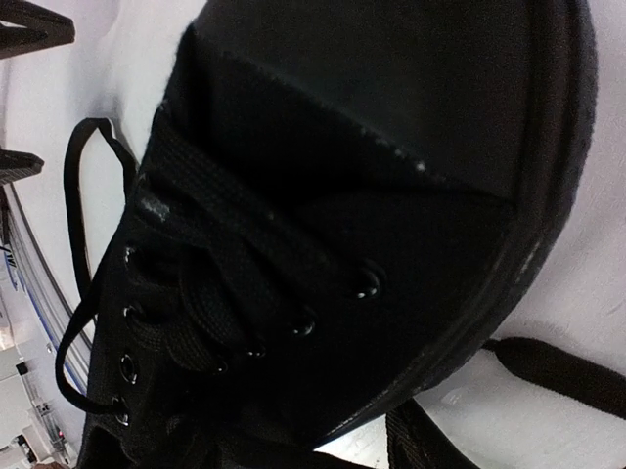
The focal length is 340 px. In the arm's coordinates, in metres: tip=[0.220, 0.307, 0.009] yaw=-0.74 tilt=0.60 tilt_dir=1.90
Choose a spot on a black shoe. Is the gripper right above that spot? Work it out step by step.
Black shoe: pixel (250, 303)
Spot straight below the gripper: (332, 382)
Gap right in the image ≈ 0.001 m
Gap up in the image ≈ 0.044 m
Image right, in the arm's axes = (cos(yaw), sin(yaw)) = (cos(-0.74), sin(-0.74)) = (0.738, -0.674)
Image up, in the arm's axes = (-sin(yaw), cos(yaw)) = (0.674, 0.738)
Move = gap right × image right + gap up × image up = 0.001 × (0.738, -0.674) + 0.044 × (0.674, 0.738) = (0.030, 0.032) m
New position = tip + move = (0.220, 0.307) + (0.030, 0.032) = (0.250, 0.339) m
Length of the move = √(0.030² + 0.032²) = 0.044 m
Lined up (within 0.02 m)? 0.044 ≥ 0.02, so no
